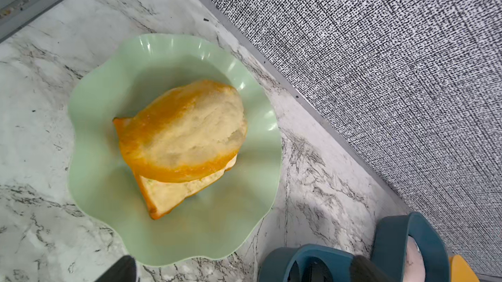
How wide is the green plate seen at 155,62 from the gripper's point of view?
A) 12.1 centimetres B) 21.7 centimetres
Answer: B
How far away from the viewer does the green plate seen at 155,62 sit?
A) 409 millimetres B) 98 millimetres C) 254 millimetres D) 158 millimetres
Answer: C
